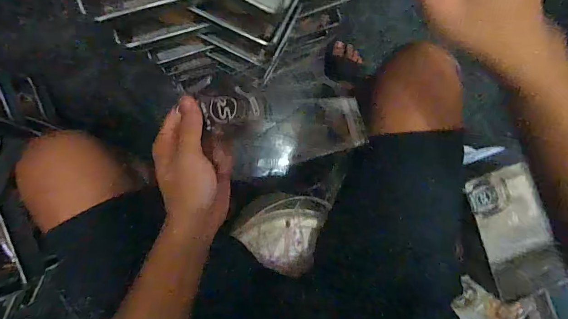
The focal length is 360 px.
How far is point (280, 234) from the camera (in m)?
0.58
